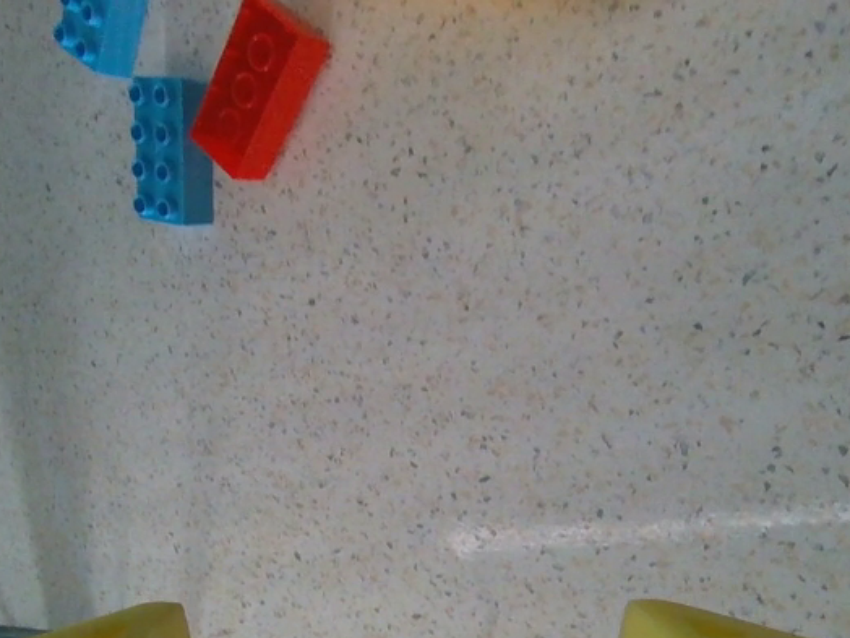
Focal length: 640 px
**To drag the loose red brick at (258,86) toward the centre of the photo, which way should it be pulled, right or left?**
right

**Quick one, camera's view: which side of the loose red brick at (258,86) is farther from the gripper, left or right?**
left

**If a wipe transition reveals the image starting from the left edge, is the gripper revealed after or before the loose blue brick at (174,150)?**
after

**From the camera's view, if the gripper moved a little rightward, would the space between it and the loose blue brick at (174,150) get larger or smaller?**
larger

